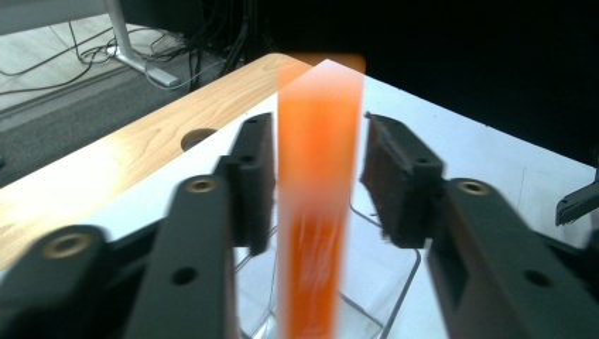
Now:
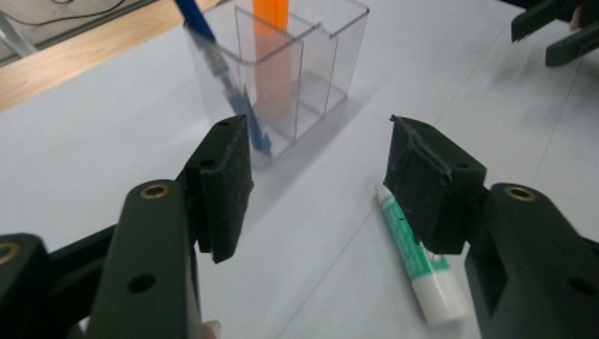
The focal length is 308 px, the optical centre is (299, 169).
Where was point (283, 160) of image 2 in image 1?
out of view
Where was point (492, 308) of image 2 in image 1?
on the gripper
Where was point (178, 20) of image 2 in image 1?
[130, 167]
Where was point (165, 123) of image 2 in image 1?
out of view
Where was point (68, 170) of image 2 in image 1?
out of view
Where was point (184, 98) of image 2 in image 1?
out of view
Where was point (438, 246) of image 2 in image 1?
on the gripper
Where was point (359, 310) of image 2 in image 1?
out of view
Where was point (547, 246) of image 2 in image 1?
on the gripper
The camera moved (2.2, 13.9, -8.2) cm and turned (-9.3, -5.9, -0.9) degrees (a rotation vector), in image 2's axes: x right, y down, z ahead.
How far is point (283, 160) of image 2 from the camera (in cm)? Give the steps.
Match in image 1: out of view, so can't triangulate
Depth ≈ 25.2 cm
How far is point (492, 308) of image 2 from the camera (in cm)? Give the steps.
Match in image 1: it moves with the camera, so can't triangulate
Depth ≈ 6.8 cm
